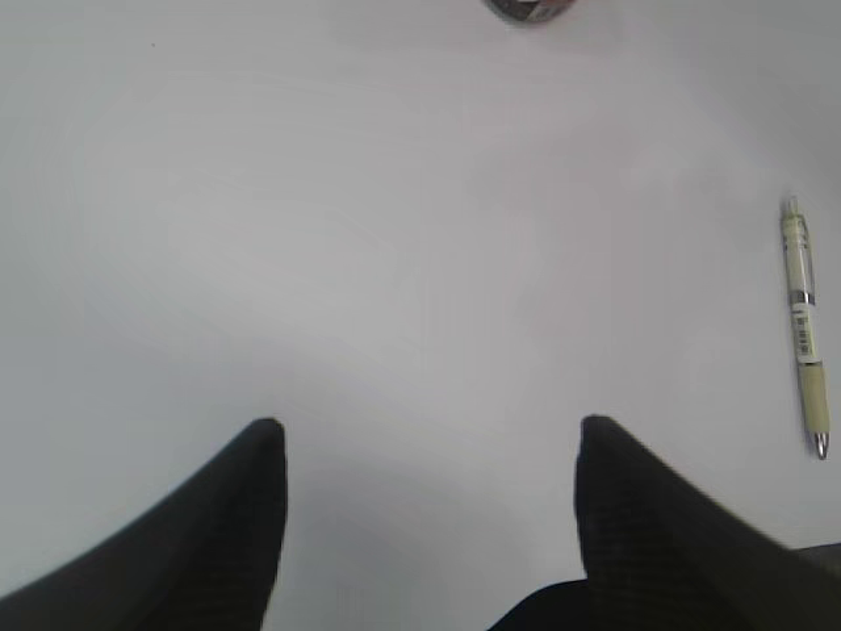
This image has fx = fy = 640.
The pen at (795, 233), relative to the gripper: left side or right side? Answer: right
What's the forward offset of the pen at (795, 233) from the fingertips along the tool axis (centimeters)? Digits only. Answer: 24.5
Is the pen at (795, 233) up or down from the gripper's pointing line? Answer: down
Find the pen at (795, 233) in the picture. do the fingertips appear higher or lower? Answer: lower
